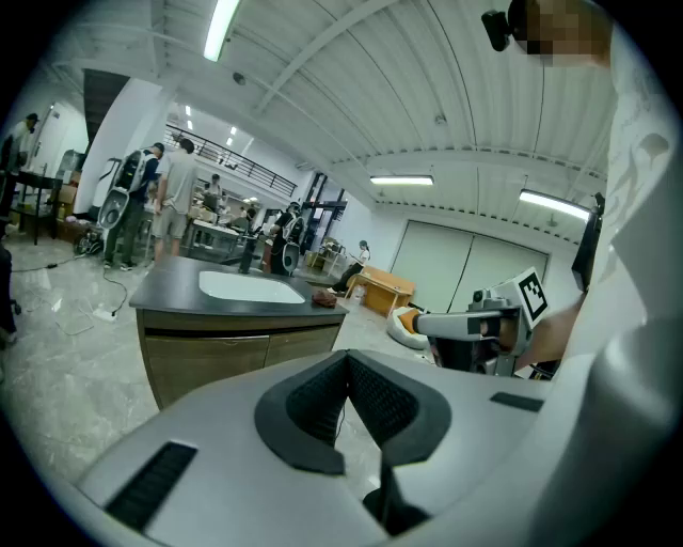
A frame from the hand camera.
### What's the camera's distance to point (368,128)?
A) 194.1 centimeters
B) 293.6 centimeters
A)

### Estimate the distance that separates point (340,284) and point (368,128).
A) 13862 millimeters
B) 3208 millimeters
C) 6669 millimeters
B)

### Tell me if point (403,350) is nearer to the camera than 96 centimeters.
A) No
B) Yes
A)

